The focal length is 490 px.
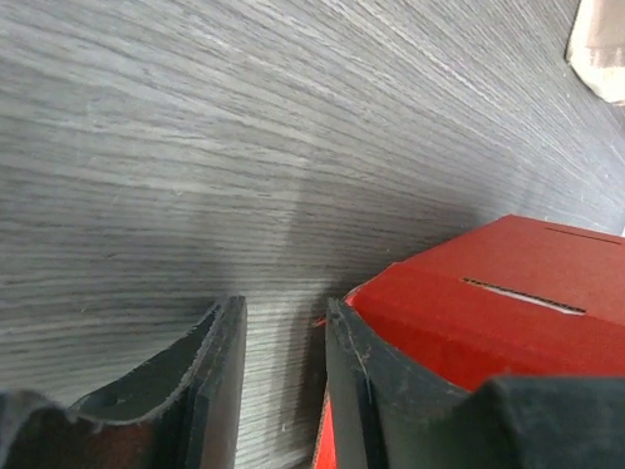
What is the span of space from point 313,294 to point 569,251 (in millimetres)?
115

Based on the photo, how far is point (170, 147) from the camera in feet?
0.398

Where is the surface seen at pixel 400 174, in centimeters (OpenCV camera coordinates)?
(3.6, -2.4, 20.5)

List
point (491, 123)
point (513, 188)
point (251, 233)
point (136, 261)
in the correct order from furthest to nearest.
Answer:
point (513, 188), point (491, 123), point (251, 233), point (136, 261)

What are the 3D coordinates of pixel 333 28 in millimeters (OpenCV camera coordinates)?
(6, -63, 153)

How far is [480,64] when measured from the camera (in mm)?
231

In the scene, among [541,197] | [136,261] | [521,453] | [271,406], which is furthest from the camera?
[541,197]

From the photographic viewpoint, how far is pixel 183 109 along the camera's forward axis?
12.1 cm

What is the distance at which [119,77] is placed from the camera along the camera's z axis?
0.351 feet

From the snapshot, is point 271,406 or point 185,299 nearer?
point 185,299

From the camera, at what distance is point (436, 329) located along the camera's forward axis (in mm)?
137

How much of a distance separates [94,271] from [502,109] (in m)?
0.225

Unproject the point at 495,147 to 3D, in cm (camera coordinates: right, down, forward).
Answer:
(9.8, -4.7, 27.0)

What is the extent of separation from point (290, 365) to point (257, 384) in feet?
0.055

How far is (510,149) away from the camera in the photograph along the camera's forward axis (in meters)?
0.286

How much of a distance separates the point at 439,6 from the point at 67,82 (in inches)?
5.83

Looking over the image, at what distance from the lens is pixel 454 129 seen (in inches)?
9.06

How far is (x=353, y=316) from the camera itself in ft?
0.405

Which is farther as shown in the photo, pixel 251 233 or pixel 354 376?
pixel 251 233

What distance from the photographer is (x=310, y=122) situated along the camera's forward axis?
156 mm

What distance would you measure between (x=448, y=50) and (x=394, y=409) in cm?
17.8

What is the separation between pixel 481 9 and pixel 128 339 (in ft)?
0.646
